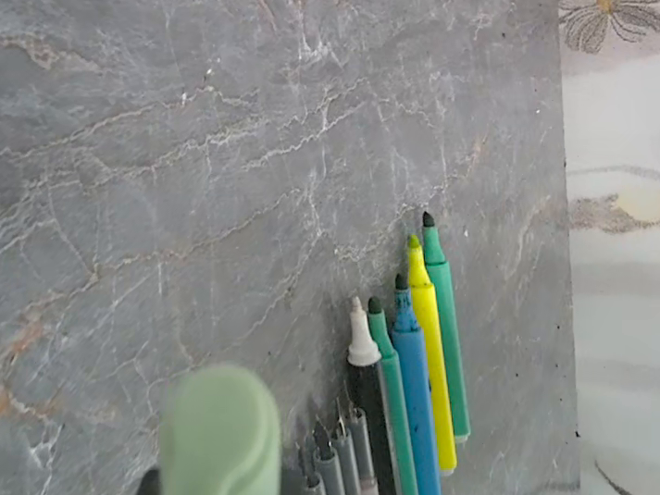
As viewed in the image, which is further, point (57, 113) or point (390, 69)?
point (390, 69)

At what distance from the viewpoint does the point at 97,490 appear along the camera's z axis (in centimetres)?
17.8

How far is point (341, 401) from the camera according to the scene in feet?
0.947

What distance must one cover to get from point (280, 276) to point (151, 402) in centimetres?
7.4

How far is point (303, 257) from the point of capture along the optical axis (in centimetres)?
26.3

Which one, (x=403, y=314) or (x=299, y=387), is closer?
(x=299, y=387)

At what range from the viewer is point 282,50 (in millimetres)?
245

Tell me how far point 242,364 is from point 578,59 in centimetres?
62.5

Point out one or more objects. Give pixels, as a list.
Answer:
- green cap (218, 441)

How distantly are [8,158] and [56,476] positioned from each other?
0.080m

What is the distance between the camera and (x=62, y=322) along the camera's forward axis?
0.537 feet

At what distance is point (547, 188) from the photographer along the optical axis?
0.591 metres

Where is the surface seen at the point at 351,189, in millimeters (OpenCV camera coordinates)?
(8, -27, 295)

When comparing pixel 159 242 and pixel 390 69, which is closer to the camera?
pixel 159 242

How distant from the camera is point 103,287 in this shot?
0.572 ft

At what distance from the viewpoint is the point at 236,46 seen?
0.219m

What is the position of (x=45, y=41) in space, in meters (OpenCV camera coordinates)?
(-0.076, -0.052, 0.151)

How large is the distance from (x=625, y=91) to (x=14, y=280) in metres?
0.700
